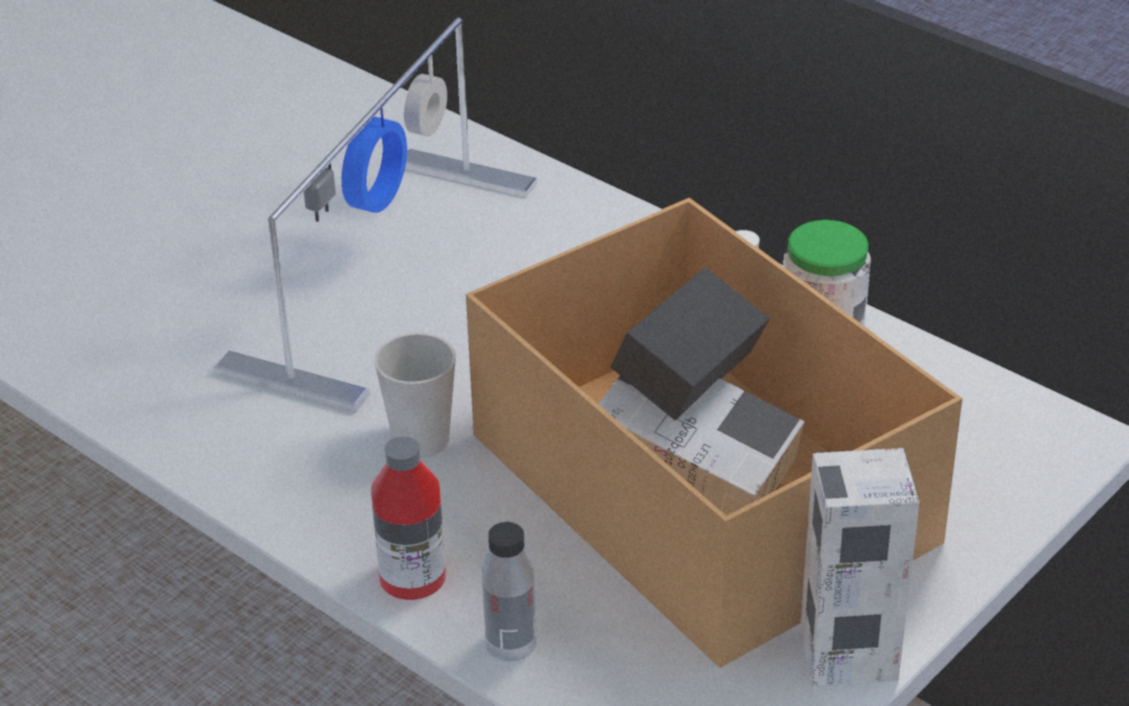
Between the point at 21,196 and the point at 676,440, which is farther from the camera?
the point at 21,196

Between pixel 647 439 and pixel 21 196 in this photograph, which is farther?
pixel 21 196

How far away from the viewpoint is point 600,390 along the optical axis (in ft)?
6.98

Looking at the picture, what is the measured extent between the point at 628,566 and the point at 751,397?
195mm

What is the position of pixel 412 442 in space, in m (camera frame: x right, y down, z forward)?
(-0.130, 0.076, 1.841)

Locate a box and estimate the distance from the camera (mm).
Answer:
(689,342), 1934 mm

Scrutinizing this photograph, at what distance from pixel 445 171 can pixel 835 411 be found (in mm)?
620

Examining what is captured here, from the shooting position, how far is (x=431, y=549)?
1.88 metres

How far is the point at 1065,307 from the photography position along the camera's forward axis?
2390 millimetres

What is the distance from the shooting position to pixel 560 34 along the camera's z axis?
272.9cm

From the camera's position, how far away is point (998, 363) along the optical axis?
8.196 ft

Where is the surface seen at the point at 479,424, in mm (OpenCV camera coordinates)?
(-81, 68, 2060)

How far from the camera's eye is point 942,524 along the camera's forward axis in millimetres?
1933

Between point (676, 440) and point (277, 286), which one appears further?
point (277, 286)

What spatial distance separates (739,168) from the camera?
2629 mm

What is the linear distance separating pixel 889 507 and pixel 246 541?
614 millimetres

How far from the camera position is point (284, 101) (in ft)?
8.42

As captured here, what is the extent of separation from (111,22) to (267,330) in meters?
0.69
